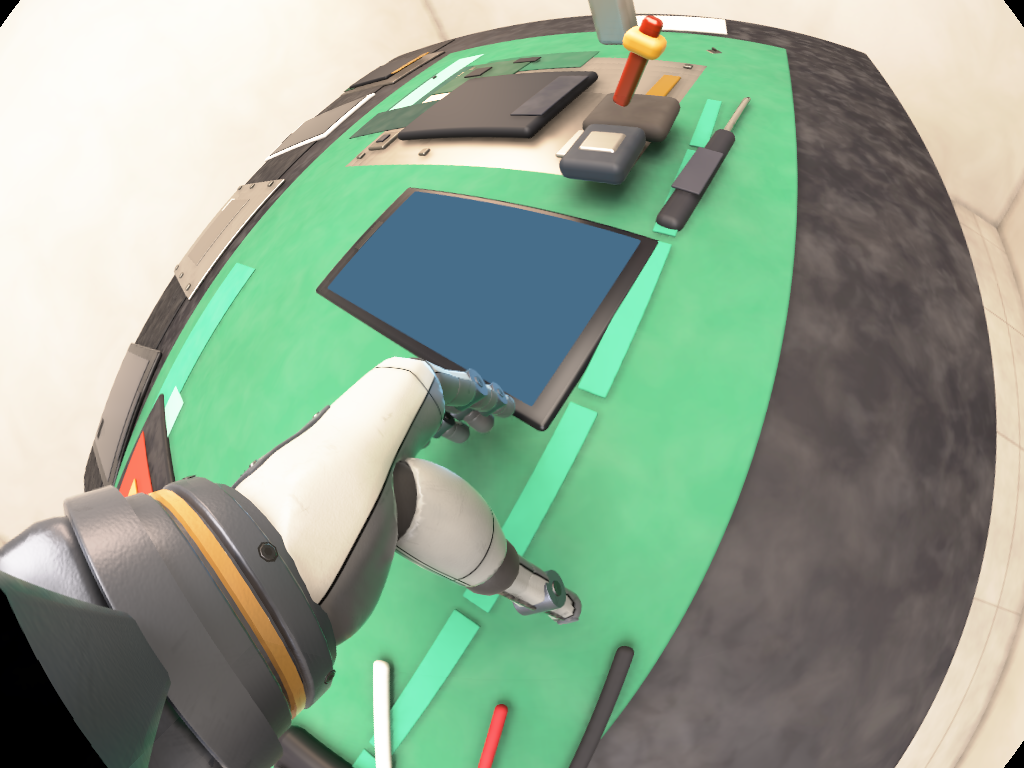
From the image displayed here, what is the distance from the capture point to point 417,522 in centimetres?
9.1

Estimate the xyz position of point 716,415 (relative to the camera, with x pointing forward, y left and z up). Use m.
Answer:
(0.203, -0.123, -0.019)

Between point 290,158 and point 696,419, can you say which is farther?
point 290,158

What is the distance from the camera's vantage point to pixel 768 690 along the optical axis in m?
0.13

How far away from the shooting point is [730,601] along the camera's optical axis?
6.40 inches

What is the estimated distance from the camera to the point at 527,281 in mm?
284

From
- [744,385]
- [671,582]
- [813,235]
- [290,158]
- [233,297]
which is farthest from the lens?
[290,158]

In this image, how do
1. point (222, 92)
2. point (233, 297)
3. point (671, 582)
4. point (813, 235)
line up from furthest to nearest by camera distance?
1. point (222, 92)
2. point (233, 297)
3. point (813, 235)
4. point (671, 582)

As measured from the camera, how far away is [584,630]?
0.577 ft

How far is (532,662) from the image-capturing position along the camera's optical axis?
0.17 metres

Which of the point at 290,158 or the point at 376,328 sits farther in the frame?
the point at 290,158

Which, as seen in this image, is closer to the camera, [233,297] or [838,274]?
[838,274]

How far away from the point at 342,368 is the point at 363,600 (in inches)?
11.18

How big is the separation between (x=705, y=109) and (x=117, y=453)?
1.19m

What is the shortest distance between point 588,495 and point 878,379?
0.23 m

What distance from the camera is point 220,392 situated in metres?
0.39

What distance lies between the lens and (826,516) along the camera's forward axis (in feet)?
0.53

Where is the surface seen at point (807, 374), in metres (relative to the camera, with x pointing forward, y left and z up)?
(0.198, -0.198, 0.006)

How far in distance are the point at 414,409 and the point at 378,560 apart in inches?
1.99

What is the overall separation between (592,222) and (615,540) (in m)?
0.25

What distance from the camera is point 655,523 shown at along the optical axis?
0.19 meters

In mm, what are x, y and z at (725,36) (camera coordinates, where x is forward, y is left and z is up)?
(461, -457, 743)

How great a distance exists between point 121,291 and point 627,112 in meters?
1.83
